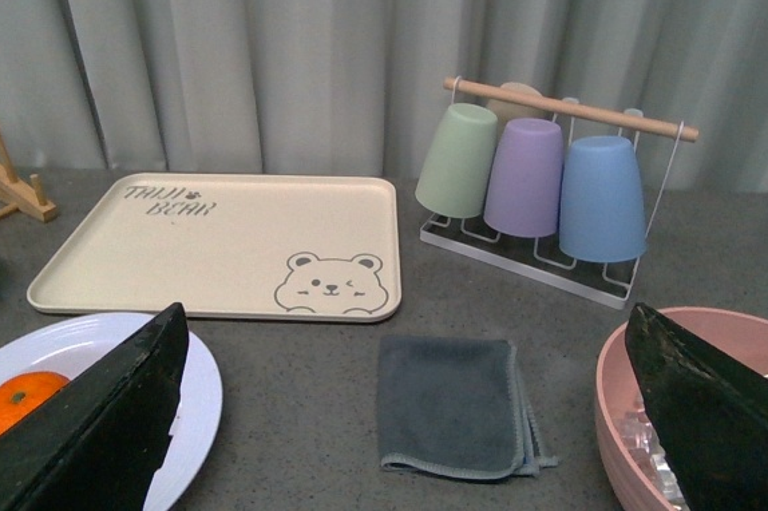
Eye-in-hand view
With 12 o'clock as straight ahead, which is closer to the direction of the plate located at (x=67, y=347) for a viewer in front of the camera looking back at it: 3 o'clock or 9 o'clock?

3 o'clock

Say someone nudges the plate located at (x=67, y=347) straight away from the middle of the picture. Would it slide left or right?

Left

